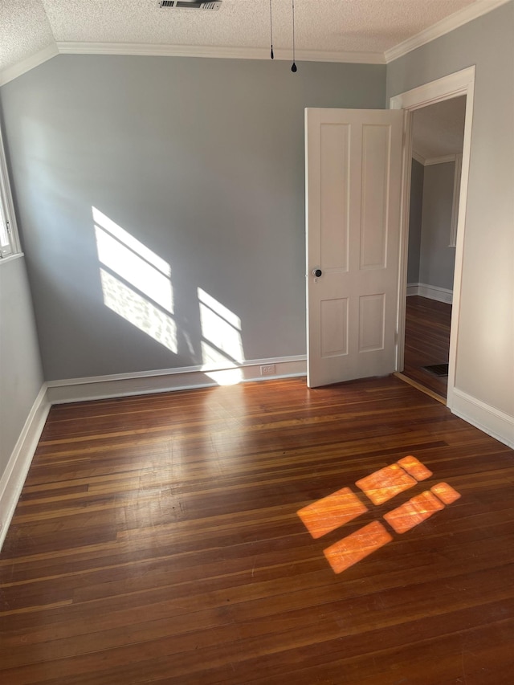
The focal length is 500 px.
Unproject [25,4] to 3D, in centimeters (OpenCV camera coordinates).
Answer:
(-126, -183, 271)

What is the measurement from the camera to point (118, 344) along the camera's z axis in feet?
13.6

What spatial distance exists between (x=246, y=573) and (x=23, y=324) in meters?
2.38

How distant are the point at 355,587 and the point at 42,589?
131 centimetres

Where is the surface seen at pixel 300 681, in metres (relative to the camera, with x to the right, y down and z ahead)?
(0.15, 1.13, 1.67)

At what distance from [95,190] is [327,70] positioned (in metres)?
2.10

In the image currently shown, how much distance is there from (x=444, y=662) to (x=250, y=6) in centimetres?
344

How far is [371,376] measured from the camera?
4457mm

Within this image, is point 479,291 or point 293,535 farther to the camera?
point 479,291

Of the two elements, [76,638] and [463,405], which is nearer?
[76,638]

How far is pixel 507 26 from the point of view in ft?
9.37

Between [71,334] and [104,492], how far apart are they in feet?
5.46

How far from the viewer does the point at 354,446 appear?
324 cm

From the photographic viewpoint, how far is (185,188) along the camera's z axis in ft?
13.1

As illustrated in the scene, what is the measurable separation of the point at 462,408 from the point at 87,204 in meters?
3.18

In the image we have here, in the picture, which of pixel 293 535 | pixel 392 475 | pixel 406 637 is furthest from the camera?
pixel 392 475

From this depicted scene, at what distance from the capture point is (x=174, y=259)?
4070mm

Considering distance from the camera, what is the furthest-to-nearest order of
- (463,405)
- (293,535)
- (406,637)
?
(463,405) > (293,535) > (406,637)

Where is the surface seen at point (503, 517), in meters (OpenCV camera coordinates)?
(1.21, 0.86, 2.46)

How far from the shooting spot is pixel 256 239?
4215 mm

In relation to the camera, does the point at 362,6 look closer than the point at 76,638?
No

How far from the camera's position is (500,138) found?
2.98 meters

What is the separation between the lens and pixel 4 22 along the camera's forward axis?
281 cm
